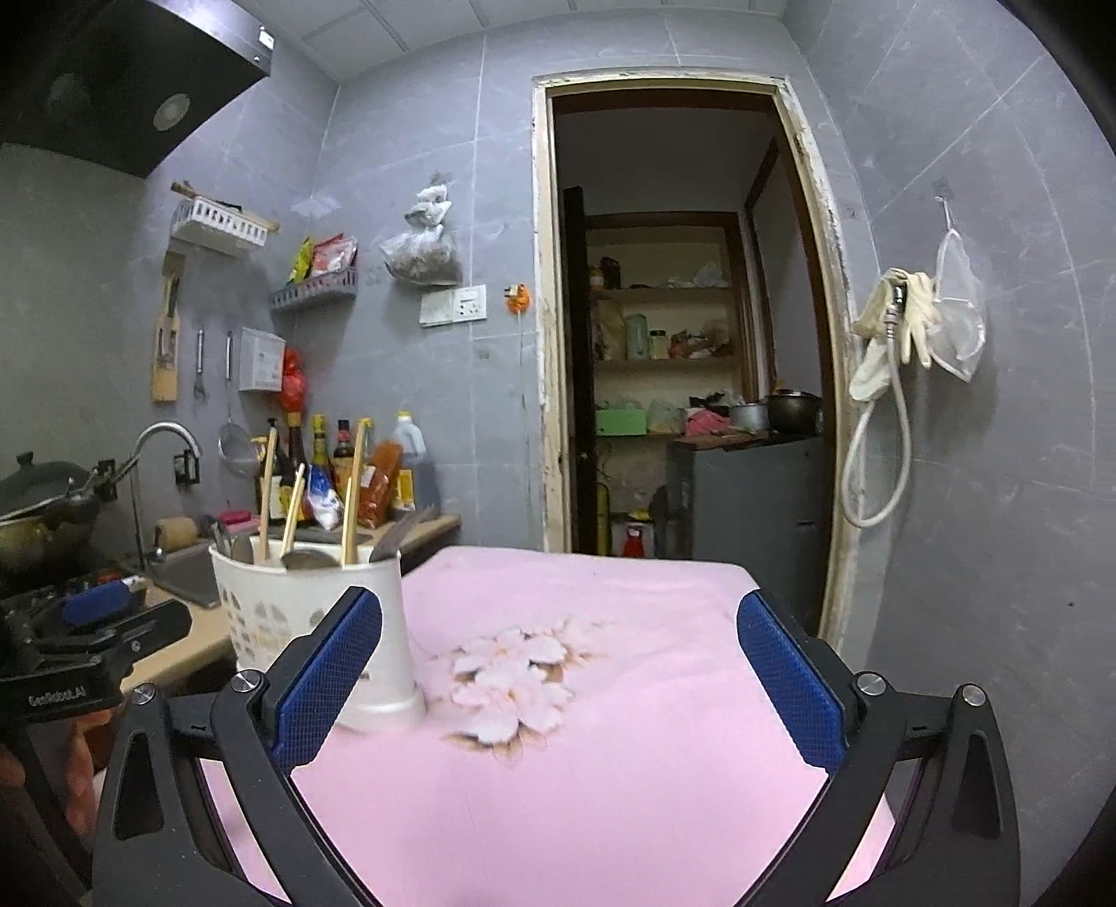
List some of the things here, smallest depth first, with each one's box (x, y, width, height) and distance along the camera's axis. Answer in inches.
- white plastic basket: [209, 546, 216, 185]; 9.5 in
- pink floral tablecloth: [294, 547, 531, 360]; 10.2 in
- white rubber glove: [849, 338, 40, 65]; 27.5 in
- white rubber glove: [852, 278, 39, 62]; 27.8 in
- glass sauce bottle: [256, 418, 33, 107]; 34.1 in
- glass sauce bottle: [287, 412, 27, 114]; 34.2 in
- clear plastic jug: [392, 410, 48, 106]; 36.4 in
- glass sauce bottle: [312, 414, 23, 71]; 37.8 in
- glass sauce bottle: [333, 419, 22, 81]; 39.4 in
- green box: [596, 409, 51, 27]; 81.4 in

